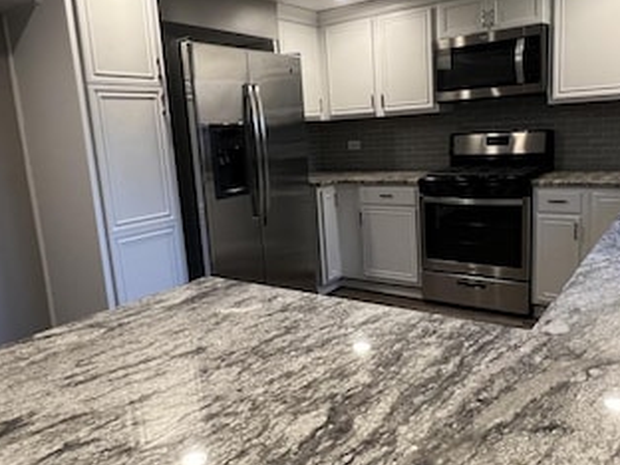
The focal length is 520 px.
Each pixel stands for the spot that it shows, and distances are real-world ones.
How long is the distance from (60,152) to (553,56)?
2882mm

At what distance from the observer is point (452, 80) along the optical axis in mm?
3484

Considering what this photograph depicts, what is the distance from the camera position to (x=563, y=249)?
120 inches

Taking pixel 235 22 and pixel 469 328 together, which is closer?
pixel 469 328

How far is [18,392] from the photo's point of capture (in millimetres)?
896

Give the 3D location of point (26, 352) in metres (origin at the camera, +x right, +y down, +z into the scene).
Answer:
(-0.55, 0.23, 1.07)

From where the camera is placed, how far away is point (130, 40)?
2.68 m

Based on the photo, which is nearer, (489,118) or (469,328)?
(469,328)

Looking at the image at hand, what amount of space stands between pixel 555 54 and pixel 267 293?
276 centimetres

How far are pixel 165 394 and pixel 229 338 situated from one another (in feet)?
0.72

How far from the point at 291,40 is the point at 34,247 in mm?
2219

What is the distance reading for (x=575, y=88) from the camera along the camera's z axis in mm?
3091

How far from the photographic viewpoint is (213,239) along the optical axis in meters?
3.08

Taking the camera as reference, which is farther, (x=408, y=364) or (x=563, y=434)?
(x=408, y=364)

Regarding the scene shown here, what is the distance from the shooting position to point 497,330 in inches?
37.6

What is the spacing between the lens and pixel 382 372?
2.71ft

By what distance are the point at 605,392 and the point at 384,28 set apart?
354 centimetres

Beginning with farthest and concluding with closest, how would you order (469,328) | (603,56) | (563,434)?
(603,56) → (469,328) → (563,434)

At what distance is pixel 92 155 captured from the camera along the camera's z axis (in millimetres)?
2588

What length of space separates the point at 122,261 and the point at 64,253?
0.40 m

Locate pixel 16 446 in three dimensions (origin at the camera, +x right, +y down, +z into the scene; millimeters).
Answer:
(-387, 285, 732)

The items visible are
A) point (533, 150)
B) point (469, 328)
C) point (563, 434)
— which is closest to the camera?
point (563, 434)

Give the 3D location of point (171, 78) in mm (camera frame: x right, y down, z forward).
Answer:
(-748, -852, 2953)
